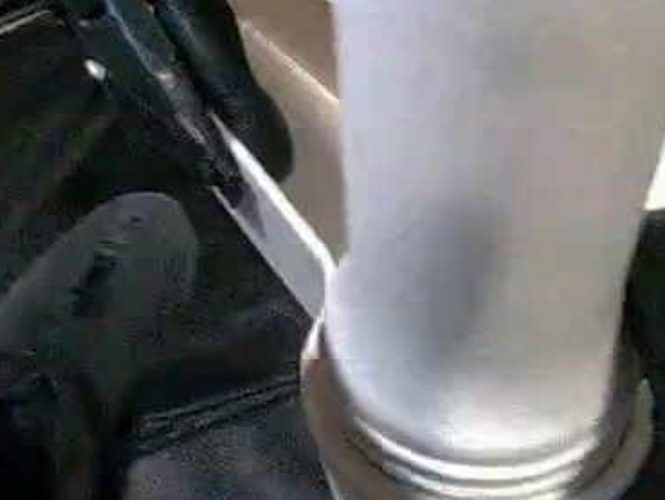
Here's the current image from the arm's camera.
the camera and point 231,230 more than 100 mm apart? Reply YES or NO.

YES

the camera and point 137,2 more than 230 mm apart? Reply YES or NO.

NO

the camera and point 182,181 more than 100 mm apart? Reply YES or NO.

YES

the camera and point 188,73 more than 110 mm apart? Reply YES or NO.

YES

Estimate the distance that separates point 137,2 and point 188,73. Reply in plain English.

approx 23 mm

